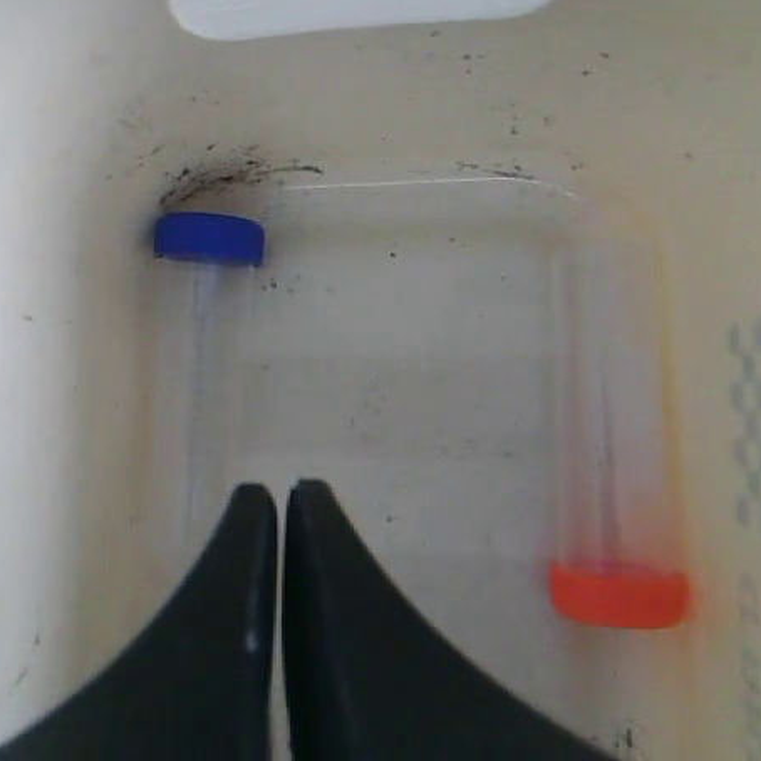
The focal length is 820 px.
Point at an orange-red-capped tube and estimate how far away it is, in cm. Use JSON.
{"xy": [617, 594], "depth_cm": 22.0}
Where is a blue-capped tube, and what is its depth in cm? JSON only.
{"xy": [207, 238], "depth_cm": 24.9}
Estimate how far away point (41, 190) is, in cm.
19.9
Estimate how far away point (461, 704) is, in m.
0.07
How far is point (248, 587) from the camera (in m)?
0.09
